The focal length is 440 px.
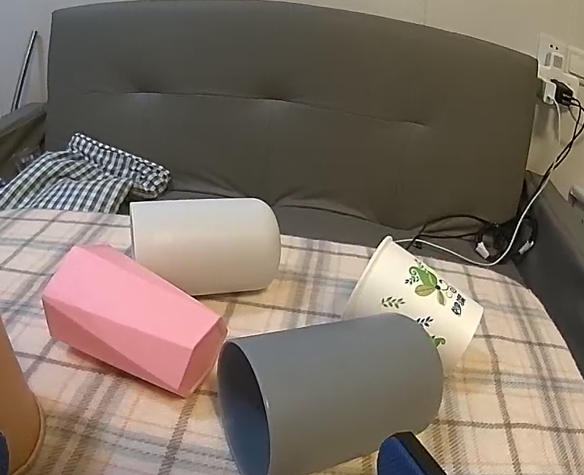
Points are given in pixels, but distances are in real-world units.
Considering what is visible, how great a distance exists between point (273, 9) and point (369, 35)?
20.7 centimetres

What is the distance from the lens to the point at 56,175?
0.830 metres

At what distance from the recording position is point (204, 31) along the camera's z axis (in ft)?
2.947

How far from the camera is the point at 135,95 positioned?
0.948m

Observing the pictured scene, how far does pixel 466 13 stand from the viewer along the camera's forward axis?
2.932 ft

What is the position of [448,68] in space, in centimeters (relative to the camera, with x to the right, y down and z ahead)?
(34.9, -36.5, 86.8)

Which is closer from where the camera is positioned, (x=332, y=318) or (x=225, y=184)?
(x=332, y=318)

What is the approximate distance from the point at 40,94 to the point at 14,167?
0.917ft

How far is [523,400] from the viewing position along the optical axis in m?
0.274

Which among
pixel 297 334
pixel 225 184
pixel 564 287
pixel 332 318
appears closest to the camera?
pixel 297 334

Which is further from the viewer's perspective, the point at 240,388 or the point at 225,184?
the point at 225,184

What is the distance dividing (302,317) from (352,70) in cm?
71.7

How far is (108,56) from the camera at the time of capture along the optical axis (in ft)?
3.043

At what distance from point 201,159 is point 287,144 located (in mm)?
195

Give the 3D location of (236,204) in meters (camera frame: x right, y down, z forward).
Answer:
(-0.039, -0.024, 0.316)

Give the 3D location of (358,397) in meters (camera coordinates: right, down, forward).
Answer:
(0.030, 0.067, 0.182)

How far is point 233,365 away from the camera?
0.217 meters

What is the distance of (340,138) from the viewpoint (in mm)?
940

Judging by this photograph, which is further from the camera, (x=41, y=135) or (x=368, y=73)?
(x=41, y=135)

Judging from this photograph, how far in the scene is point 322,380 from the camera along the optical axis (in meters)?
0.179

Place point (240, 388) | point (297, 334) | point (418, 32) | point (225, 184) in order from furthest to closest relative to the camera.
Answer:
point (225, 184)
point (418, 32)
point (240, 388)
point (297, 334)

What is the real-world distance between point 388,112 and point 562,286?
0.490m

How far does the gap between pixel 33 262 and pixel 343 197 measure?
73.4cm
